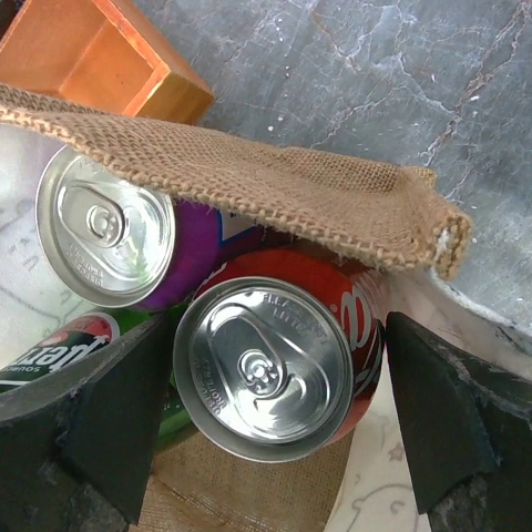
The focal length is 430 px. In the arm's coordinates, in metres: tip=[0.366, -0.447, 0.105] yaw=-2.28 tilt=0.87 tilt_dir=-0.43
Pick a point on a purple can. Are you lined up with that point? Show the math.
Purple can: pixel (126, 246)
Where the gripper would land if it went straight down: (277, 320)
Error right in the picture ≈ -0.039 m
Error up in the picture ≈ 0.026 m
Picture right, in the arm's axes = (cos(yaw), sin(yaw)) = (cos(-2.28), sin(-2.28)) = (-0.651, -0.759)
Picture up, in the arm's axes = (-sin(yaw), cos(yaw)) = (0.759, -0.651)
Move = error right * picture right + error up * picture up = -0.039 * (-0.651, -0.759) + 0.026 * (0.759, -0.651) = (0.045, 0.013) m
Goal = tip + move = (0.366, -0.447) + (0.045, 0.013) = (0.411, -0.434) m
Distance to move = sqrt(0.045^2 + 0.013^2) = 0.047 m
Lined up (within 0.02 m)? 0.047 >= 0.02, so no
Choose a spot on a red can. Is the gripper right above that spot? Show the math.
Red can: pixel (279, 340)
Where the gripper would land if it went straight down: (277, 320)
Error right in the picture ≈ 0.012 m
Error up in the picture ≈ 0.001 m
Picture right, in the arm's axes = (cos(yaw), sin(yaw)) = (cos(-2.28), sin(-2.28)) = (-0.651, -0.759)
Picture up, in the arm's axes = (-sin(yaw), cos(yaw)) = (0.759, -0.651)
Move = error right * picture right + error up * picture up = 0.012 * (-0.651, -0.759) + 0.001 * (0.759, -0.651) = (-0.007, -0.010) m
Goal = tip + move = (0.366, -0.447) + (-0.007, -0.010) = (0.359, -0.457) m
Distance to move = sqrt((-0.007)^2 + (-0.010)^2) = 0.012 m
Lined up (within 0.02 m)? 0.012 < 0.02, so yes
